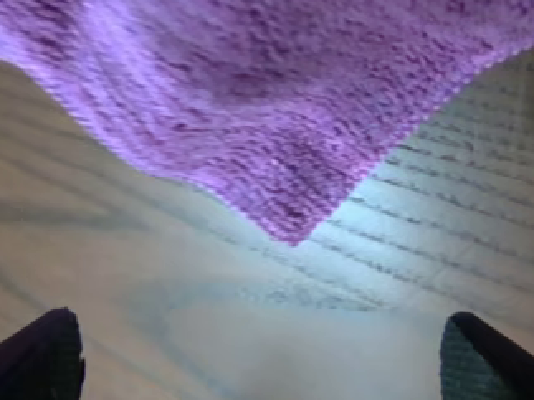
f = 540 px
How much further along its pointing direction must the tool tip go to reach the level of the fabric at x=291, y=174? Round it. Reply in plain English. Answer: Along the tool axis, the fabric at x=291, y=174 sits beyond the tool tip by 2 in.
